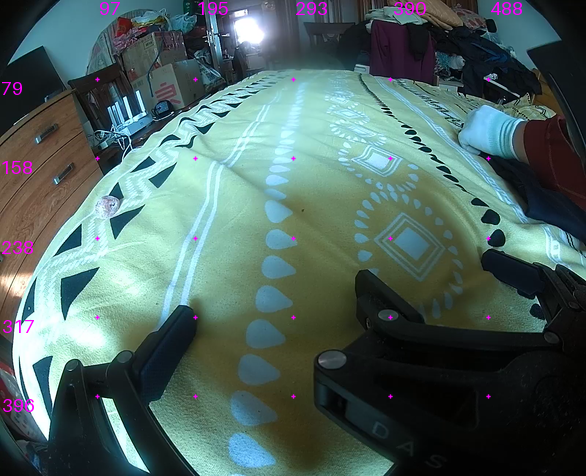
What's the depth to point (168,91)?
0.928 m
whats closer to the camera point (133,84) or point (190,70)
point (133,84)
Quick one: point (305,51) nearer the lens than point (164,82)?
no
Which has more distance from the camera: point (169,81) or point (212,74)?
point (212,74)
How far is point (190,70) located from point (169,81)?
0.261 m
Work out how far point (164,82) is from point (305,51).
1.042 m
